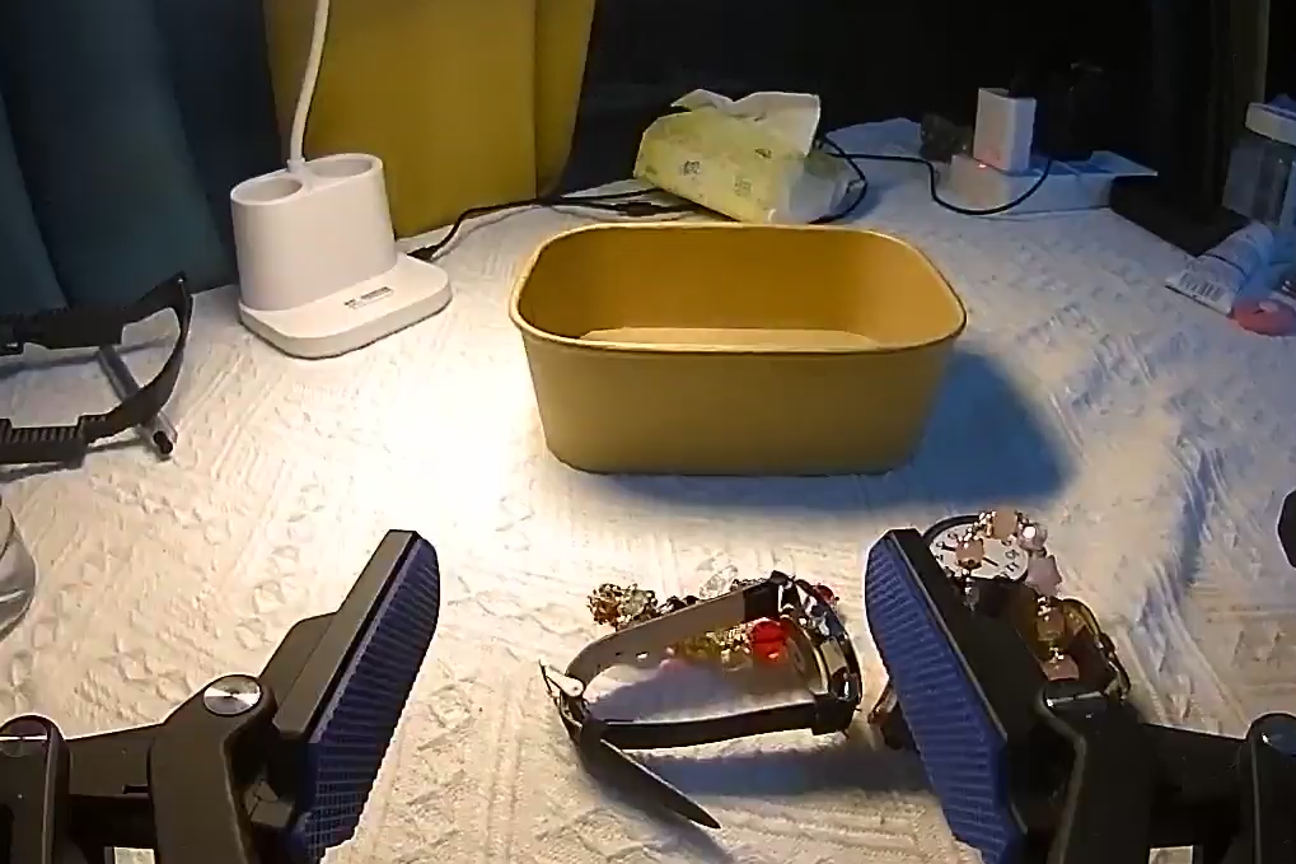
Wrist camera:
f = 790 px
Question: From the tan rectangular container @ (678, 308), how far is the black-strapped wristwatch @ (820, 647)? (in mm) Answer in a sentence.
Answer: The actual distance between the tan rectangular container @ (678, 308) and the black-strapped wristwatch @ (820, 647) is close to 205 mm.

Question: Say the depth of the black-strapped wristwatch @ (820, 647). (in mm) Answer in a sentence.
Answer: In this image, the depth of the black-strapped wristwatch @ (820, 647) is roughly 179 mm.

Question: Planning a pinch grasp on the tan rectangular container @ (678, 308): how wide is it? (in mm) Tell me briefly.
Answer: Edge to edge, the tan rectangular container @ (678, 308) spans 142 mm.

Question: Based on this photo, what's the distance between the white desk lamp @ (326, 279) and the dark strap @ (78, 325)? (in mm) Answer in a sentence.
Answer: The Euclidean distance from the white desk lamp @ (326, 279) to the dark strap @ (78, 325) measures 143 mm.

